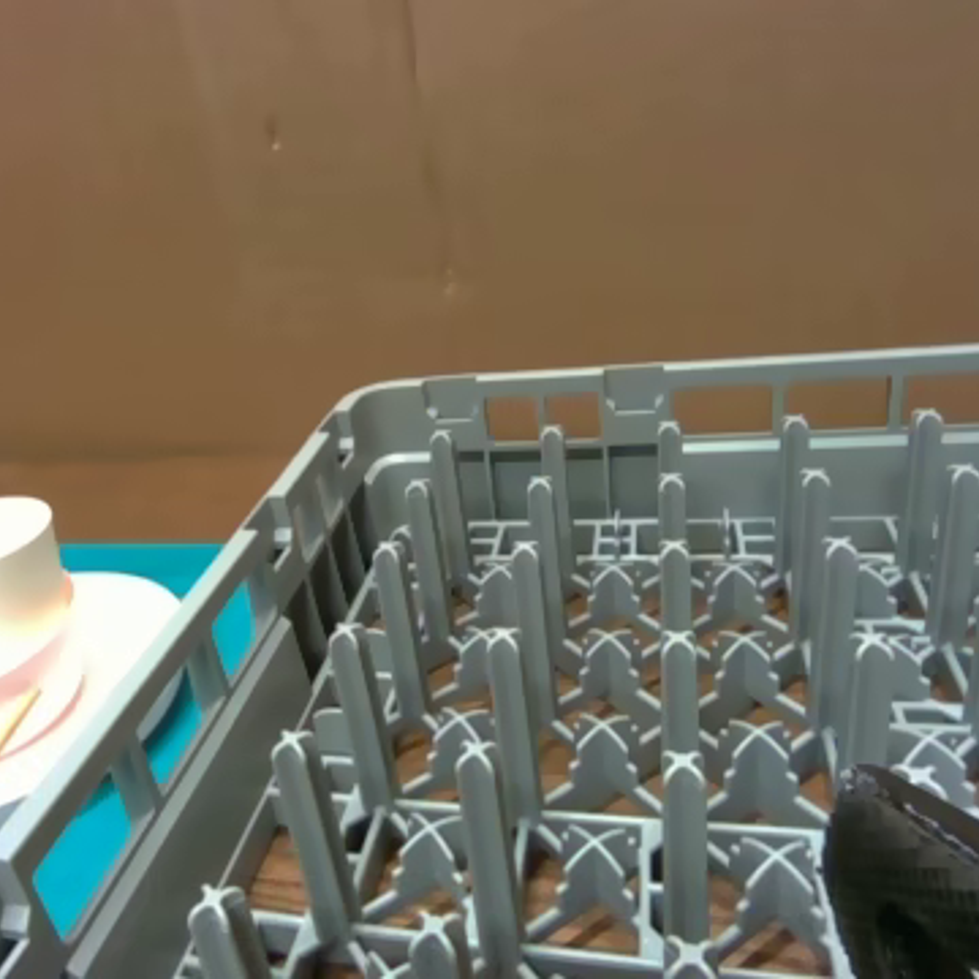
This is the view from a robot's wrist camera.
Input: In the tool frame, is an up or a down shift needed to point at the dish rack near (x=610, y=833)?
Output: Down
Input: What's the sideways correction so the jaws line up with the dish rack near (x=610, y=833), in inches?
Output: Right by 2.7 in
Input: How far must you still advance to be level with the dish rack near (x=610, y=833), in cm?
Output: Around 14.4 cm
